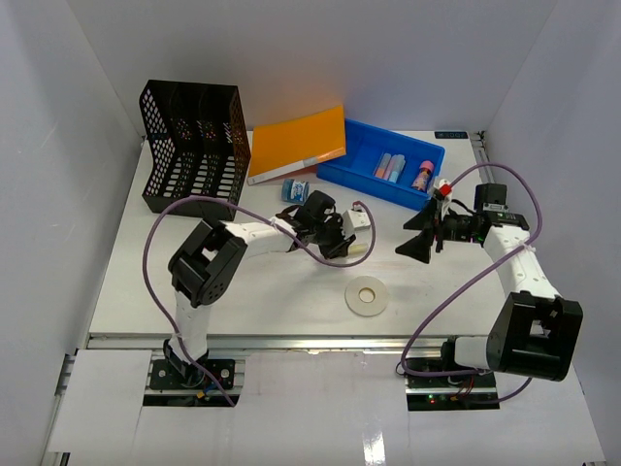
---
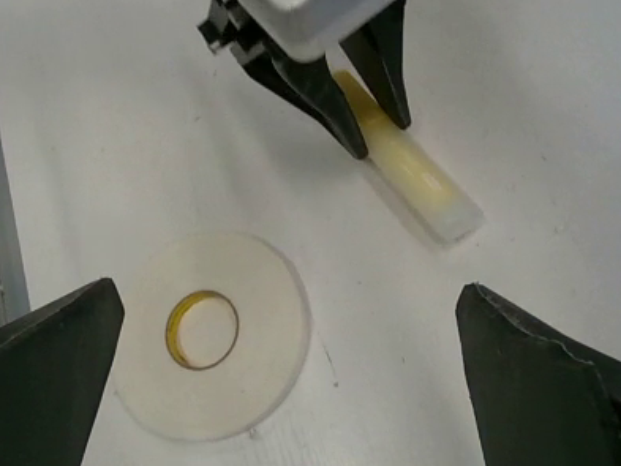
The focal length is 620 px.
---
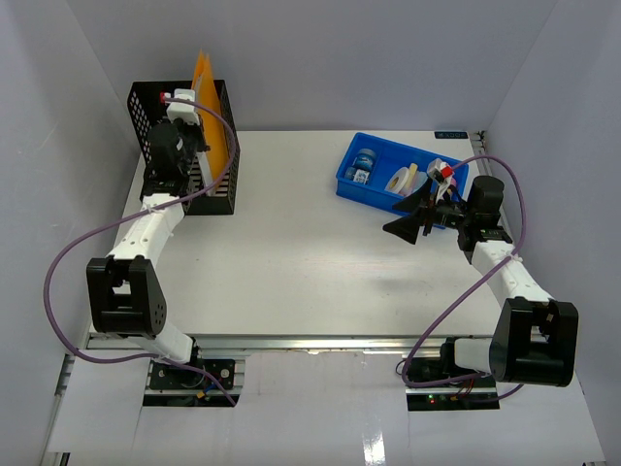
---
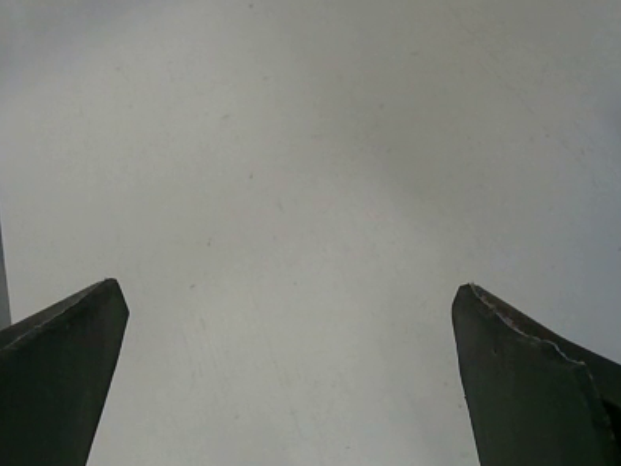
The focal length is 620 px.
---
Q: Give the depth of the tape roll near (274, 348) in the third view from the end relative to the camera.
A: 31.0 centimetres.
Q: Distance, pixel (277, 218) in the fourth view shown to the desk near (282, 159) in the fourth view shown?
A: 5.1 centimetres.
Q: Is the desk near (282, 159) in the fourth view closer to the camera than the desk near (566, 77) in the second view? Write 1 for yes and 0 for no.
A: 0
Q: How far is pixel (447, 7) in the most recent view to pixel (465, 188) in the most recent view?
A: 16.8 centimetres.
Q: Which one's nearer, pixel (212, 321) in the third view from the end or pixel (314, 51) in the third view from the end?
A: Pixel (314, 51) in the third view from the end.
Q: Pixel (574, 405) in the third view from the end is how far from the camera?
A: 8.7 centimetres.
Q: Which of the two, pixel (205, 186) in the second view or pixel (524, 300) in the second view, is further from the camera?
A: Pixel (205, 186) in the second view.
